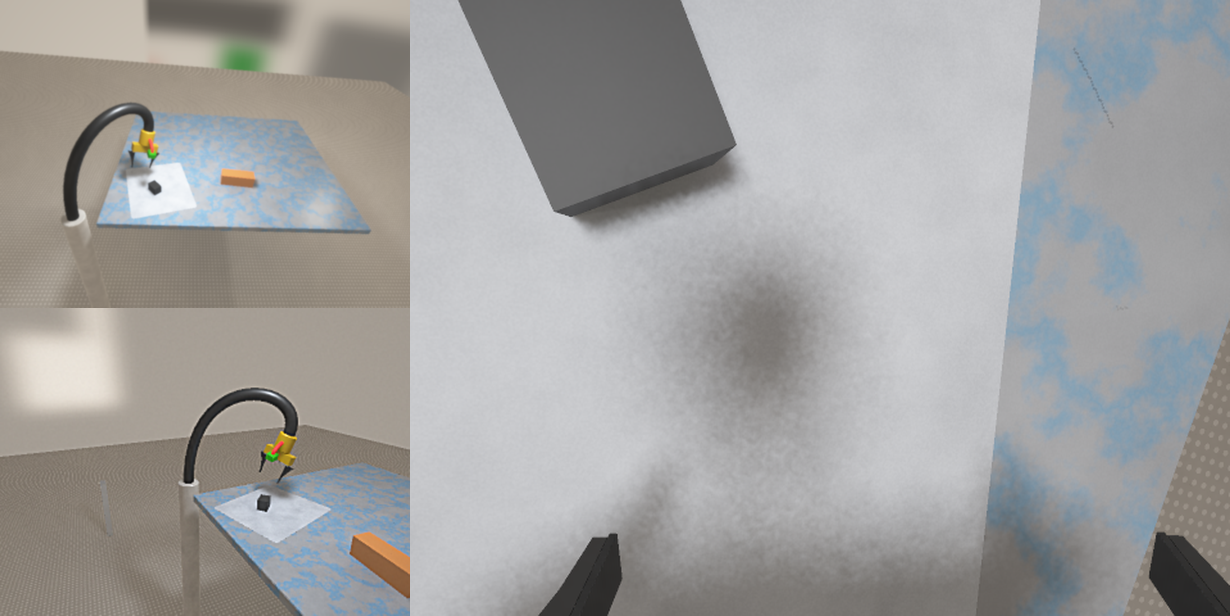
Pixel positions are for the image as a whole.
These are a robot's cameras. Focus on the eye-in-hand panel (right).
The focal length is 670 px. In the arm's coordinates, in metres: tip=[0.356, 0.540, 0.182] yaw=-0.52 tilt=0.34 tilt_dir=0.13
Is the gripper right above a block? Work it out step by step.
Block: at (602, 94)
Where the gripper would land: (773, 415)
Error right in the picture ≈ -0.040 m
Error up in the picture ≈ 0.076 m
Picture right, in the arm's axes = (cos(yaw), sin(yaw)) = (cos(-0.52), sin(-0.52)) = (0.868, -0.497)
Picture up, in the arm's axes = (-sin(yaw), cos(yaw)) = (0.497, 0.868)
Move = error right × picture right + error up × picture up = -0.040 × (0.868, -0.497) + 0.076 × (0.497, 0.868) = (0.003, 0.086) m
Goal = tip + move = (0.356, 0.540) + (0.003, 0.086) = (0.359, 0.626) m
Distance to move = √(0.003² + 0.086²) = 0.086 m
Lined up (within 0.02 m)? 0.086 ≥ 0.02, so no
